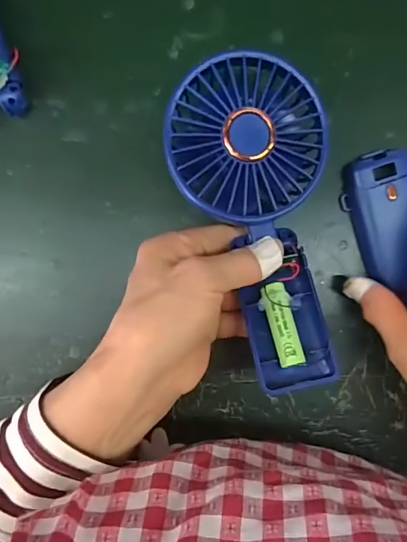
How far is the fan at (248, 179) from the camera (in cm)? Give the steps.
Edge pixels: (255, 51), (268, 394)
Physical span ~ 19.5 cm
Span in pixels = sqrt((268 - 255)**2 + (394 - 51)**2) = 343 px
Focal length ~ 440 px
Distance from the camera = focal length * physical span / span in pixels = 440 * 19.5 / 343 = 25.0 cm
